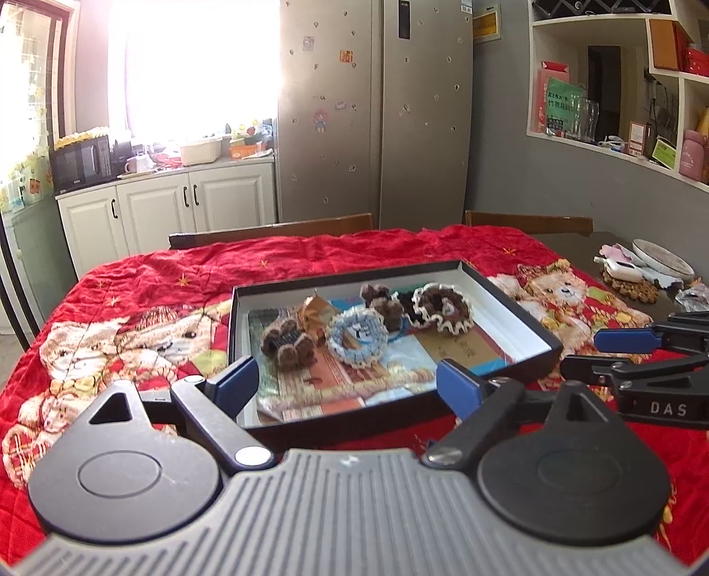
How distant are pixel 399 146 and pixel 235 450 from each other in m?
1.480

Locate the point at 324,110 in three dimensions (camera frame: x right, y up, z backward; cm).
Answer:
(-11.2, 70.5, -122.8)

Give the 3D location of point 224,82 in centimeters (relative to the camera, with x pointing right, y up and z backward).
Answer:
(-79.4, 125.2, -168.9)

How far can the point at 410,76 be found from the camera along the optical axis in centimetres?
123.4

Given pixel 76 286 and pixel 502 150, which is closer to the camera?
pixel 76 286

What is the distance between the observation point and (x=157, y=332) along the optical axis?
1.177 ft

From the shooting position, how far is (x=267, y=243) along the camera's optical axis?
581 millimetres

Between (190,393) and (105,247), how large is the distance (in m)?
2.012

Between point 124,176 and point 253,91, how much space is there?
3.065 feet

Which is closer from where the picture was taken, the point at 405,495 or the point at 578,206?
the point at 405,495

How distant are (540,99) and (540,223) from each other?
62.3cm

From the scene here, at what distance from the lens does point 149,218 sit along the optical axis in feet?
5.059

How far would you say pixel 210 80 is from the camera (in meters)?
1.664

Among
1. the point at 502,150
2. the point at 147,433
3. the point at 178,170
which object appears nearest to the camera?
the point at 147,433

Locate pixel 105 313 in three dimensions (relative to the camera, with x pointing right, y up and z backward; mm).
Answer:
(-359, -47, -382)

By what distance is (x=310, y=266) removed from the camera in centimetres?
51.2

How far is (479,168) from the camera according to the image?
1.509 meters

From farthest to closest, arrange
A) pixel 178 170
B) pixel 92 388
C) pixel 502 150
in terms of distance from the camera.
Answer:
pixel 178 170 > pixel 502 150 > pixel 92 388

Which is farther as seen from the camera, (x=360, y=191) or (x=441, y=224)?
(x=441, y=224)

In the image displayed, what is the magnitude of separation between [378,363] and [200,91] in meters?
2.112

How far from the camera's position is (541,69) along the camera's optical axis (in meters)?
0.982

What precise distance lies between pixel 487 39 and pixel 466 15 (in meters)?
0.159

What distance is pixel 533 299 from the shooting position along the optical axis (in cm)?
43.7
